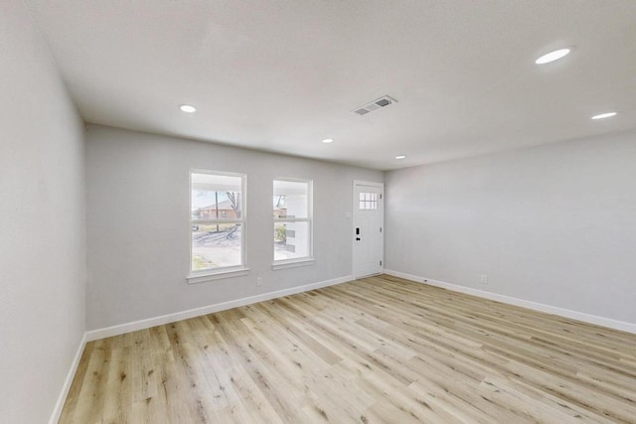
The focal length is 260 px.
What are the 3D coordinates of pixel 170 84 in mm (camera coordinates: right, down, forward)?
(-1177, -1014, 2037)

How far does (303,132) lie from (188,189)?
1776mm

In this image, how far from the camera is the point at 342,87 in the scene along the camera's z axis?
2.07m

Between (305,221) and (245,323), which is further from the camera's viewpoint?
(305,221)

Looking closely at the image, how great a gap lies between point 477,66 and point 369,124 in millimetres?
1289

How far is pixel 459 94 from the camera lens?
218 centimetres

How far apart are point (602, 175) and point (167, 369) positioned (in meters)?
5.57

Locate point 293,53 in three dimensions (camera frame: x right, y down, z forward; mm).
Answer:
(-155, -1011, 1624)

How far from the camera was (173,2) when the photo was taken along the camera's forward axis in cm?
124

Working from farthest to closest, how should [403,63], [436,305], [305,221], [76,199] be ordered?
[305,221] → [436,305] → [76,199] → [403,63]

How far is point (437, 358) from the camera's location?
2.55 meters

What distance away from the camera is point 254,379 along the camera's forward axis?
2.22 metres

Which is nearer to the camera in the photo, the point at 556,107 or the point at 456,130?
the point at 556,107

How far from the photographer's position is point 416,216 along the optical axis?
17.9 ft

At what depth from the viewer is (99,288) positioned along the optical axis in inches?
116

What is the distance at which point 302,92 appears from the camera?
216 centimetres

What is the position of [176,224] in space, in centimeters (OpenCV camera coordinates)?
(-191, 17, 344)

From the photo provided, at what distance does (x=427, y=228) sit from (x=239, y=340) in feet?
13.4

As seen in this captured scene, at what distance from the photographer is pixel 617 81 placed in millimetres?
1970

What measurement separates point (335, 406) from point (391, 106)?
2585mm

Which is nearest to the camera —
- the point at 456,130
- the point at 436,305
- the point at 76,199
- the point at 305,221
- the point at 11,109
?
the point at 11,109

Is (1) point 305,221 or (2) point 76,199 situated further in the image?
(1) point 305,221

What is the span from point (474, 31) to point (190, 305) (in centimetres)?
408
